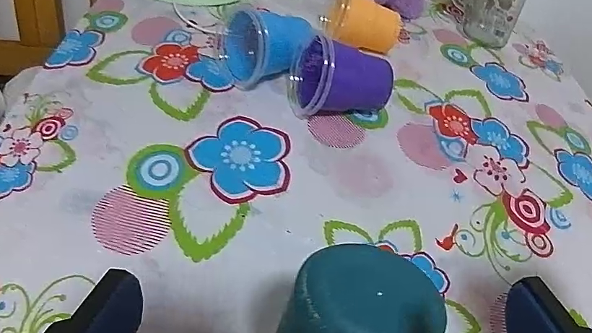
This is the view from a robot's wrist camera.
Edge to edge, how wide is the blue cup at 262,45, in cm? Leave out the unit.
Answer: 9.0
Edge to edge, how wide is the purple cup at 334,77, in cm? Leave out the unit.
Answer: 6.3
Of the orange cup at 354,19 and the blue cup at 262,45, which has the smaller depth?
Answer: blue cup
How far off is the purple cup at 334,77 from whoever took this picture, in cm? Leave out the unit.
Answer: 36.9
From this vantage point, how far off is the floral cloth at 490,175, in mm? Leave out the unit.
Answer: 403
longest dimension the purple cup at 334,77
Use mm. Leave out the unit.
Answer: 99
